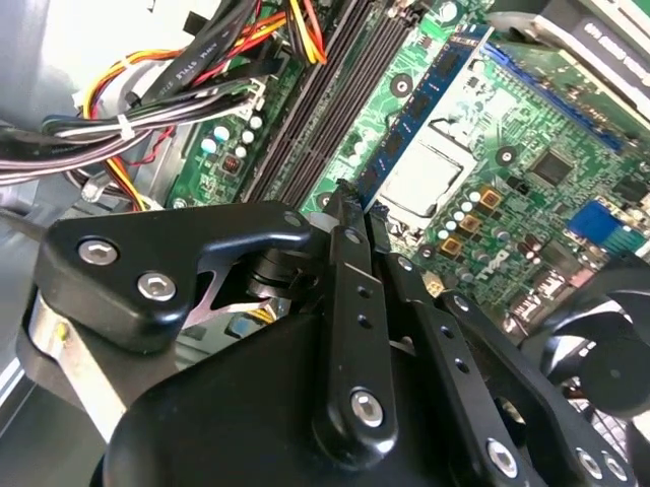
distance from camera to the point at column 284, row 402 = 0.066 m.
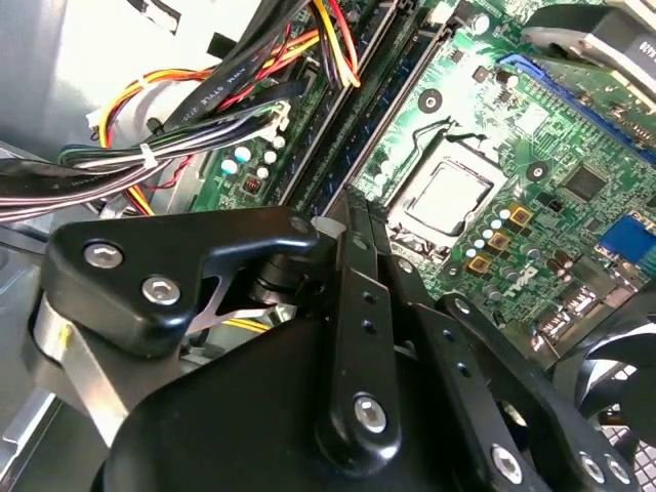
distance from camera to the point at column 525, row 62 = 0.176 m.
